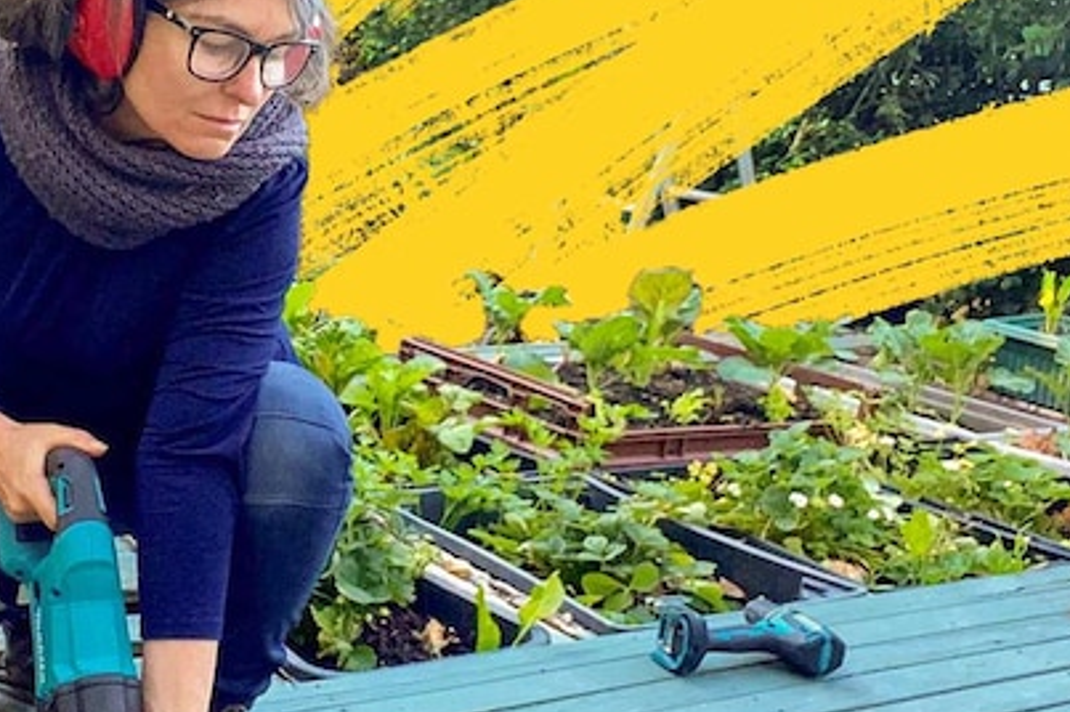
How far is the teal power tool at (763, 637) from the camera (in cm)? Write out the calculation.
Edges: (656, 637), (845, 642)
Physical span parallel to the image plane: about 26.0 cm
Span in pixels = sqrt((845 - 656)^2 + (642 - 637)^2) = 189 px
Focal length: about 1710 px
Distance = focal length * physical span / span in pixels = 1710 * 26.0 / 189 = 235.2 cm
